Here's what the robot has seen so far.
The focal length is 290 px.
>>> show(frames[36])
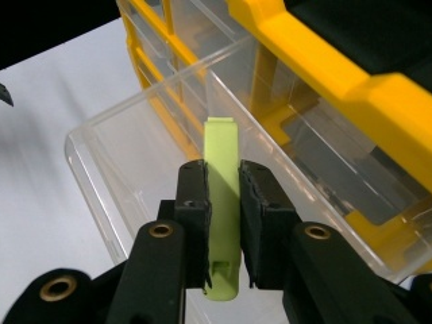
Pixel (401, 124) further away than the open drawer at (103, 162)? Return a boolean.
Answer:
False
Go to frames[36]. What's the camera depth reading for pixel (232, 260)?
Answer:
89 mm.
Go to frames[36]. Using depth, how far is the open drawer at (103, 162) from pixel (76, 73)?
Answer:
501 mm.
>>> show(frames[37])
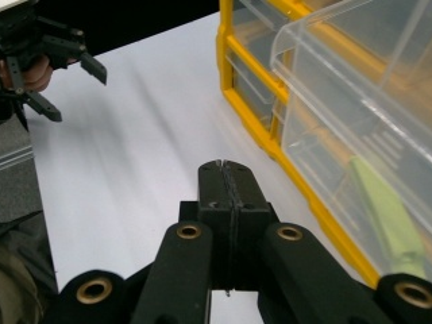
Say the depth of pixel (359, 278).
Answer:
337 mm.
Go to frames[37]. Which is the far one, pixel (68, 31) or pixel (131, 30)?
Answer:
Pixel (131, 30).
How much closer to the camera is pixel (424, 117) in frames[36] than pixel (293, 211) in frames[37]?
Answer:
282 mm.
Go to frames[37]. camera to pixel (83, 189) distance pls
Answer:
417 mm.
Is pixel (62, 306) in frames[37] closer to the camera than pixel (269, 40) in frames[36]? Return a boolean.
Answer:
True
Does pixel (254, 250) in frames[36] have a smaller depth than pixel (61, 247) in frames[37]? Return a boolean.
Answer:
True
